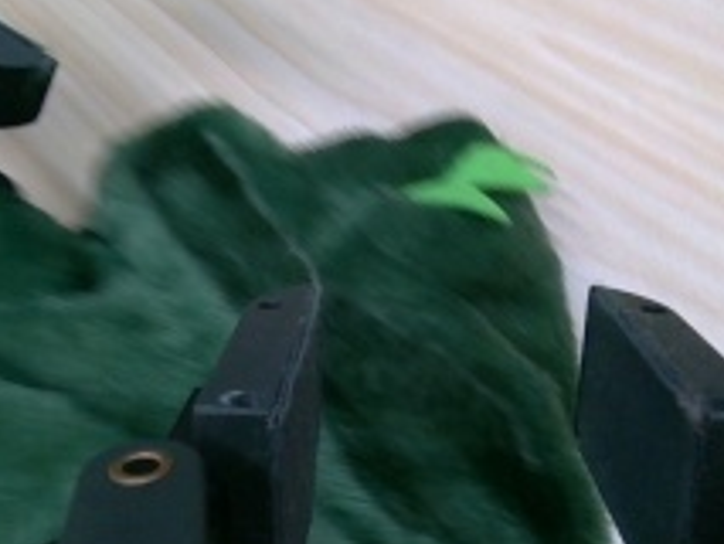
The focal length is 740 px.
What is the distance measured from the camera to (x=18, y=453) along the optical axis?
13.5 cm

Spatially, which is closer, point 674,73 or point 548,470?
point 548,470

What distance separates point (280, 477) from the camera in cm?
6.6

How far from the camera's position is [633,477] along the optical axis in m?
0.082

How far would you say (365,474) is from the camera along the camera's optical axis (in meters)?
0.136

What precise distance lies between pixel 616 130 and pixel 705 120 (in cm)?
2.5

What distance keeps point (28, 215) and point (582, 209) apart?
0.447ft

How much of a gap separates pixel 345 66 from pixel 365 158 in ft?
0.239

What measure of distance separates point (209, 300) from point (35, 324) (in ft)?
0.115

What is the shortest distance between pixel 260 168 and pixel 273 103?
0.064m

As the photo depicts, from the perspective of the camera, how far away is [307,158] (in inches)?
6.74

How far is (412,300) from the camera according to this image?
14.1 centimetres

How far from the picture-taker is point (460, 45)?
0.231 m

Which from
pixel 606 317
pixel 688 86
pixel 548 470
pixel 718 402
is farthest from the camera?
pixel 688 86

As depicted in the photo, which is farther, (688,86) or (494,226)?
(688,86)

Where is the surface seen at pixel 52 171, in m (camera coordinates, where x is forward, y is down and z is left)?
(0.226, -0.030, 0.093)

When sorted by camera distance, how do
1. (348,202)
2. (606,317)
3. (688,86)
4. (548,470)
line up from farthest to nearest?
(688,86) > (348,202) > (548,470) > (606,317)

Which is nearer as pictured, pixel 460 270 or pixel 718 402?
pixel 718 402

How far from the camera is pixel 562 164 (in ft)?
0.664

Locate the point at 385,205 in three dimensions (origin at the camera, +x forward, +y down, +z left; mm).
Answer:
(150, -13, -5)

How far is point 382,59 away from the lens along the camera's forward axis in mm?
232

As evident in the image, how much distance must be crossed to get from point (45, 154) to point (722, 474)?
0.706 ft

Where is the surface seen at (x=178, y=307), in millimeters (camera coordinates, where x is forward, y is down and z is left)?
(156, 8, 38)
